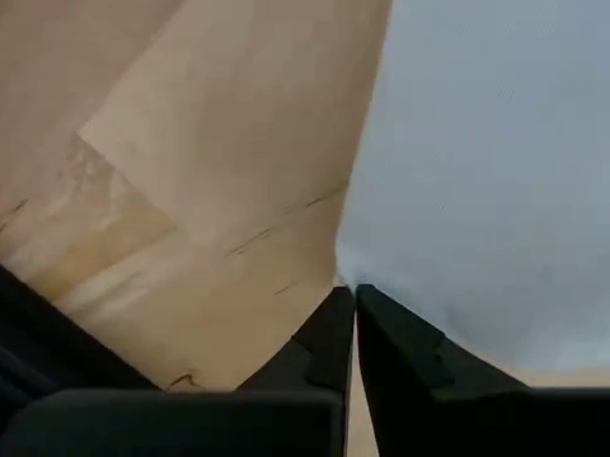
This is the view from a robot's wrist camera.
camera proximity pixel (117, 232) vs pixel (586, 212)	Pixel (586, 212)
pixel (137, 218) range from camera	11.5 centimetres
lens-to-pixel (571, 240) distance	9.9 centimetres
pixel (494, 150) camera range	9.2 centimetres
